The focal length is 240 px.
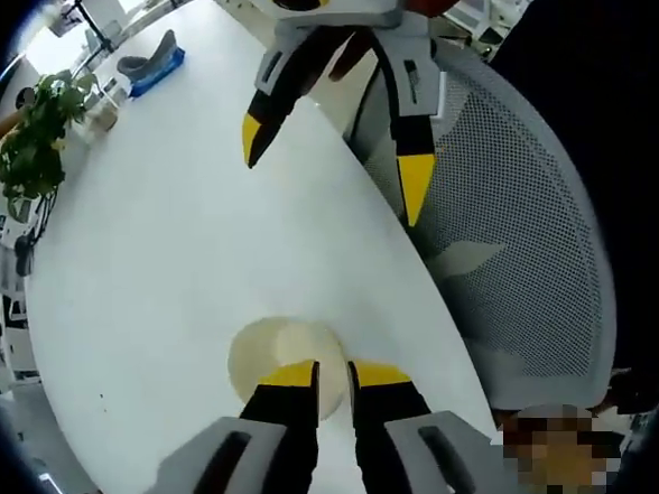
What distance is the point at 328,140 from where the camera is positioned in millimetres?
292

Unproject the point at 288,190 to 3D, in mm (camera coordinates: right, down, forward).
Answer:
(-49, -67, 277)

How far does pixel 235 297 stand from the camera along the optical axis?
25.1 centimetres

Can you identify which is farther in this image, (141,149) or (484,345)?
(141,149)

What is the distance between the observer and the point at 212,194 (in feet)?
0.919

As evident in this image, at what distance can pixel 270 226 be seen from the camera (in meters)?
0.268

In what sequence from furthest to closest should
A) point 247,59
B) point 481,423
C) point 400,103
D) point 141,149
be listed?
1. point 247,59
2. point 141,149
3. point 481,423
4. point 400,103

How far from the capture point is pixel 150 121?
0.328m

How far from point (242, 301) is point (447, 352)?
0.243 metres

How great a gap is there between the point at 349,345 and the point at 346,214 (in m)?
0.146

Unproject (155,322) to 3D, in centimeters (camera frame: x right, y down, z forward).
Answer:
(-23.6, 10.0, 24.5)

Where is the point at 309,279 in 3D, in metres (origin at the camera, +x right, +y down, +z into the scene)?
(-0.021, 0.035, 0.254)

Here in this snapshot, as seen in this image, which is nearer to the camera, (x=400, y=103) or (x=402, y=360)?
(x=400, y=103)

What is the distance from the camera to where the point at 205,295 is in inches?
9.92

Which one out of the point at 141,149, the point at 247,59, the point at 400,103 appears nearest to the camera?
the point at 400,103

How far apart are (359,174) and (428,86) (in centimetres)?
18.5

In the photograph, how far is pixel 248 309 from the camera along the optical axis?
0.247 m

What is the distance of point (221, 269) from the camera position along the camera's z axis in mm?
258

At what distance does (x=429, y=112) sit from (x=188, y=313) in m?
0.308

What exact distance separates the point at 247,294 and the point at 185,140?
27.2 centimetres

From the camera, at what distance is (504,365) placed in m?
0.203

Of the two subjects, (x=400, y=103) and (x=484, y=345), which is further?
(x=484, y=345)

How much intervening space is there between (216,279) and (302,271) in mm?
103
